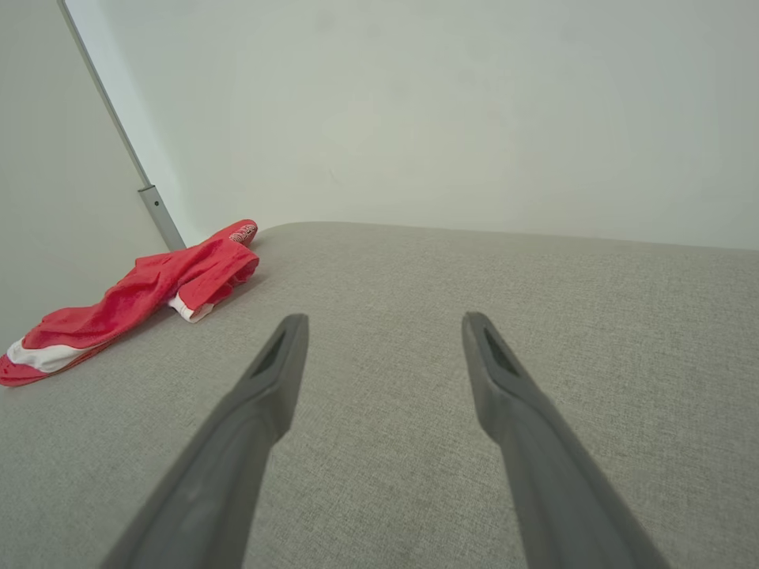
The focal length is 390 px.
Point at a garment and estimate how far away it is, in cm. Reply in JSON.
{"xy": [145, 295], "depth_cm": 38.2}
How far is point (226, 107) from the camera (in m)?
0.78
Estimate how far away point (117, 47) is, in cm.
85.3
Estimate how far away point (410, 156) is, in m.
0.61
